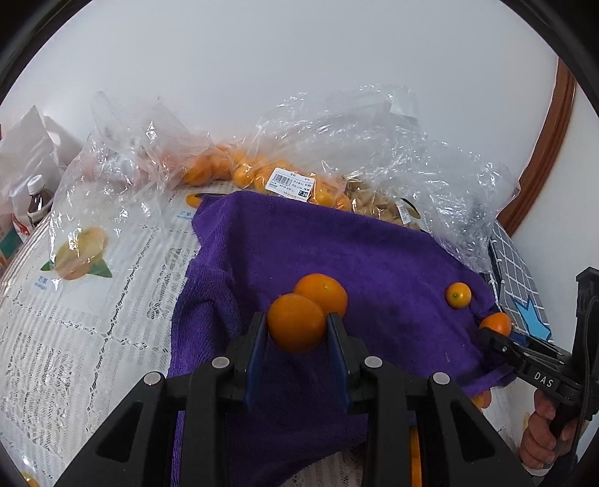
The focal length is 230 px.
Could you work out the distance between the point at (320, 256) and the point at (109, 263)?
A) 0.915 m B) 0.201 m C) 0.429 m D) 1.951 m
B
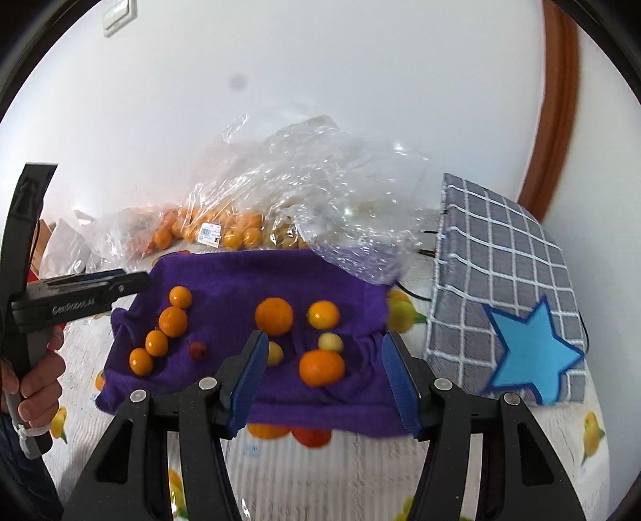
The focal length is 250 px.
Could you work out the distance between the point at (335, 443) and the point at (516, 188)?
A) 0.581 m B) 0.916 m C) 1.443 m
A
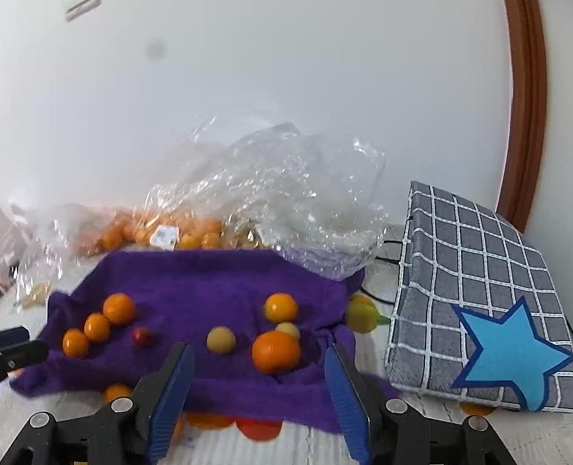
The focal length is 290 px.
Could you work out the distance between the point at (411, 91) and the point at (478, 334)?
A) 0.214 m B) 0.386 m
B
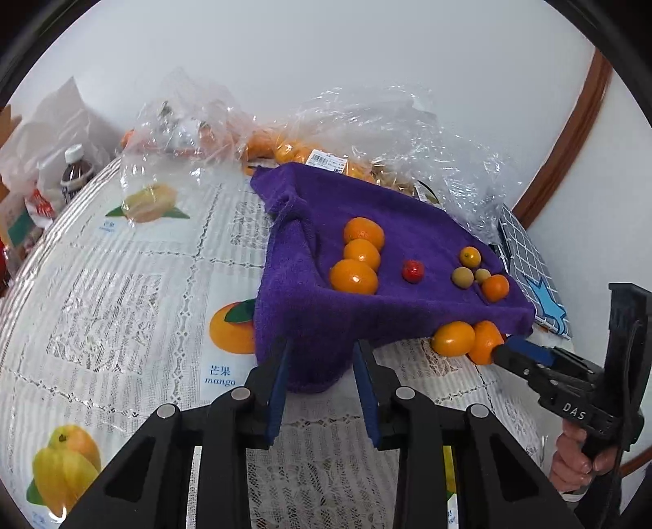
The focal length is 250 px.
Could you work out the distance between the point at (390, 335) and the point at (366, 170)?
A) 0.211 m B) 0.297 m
B
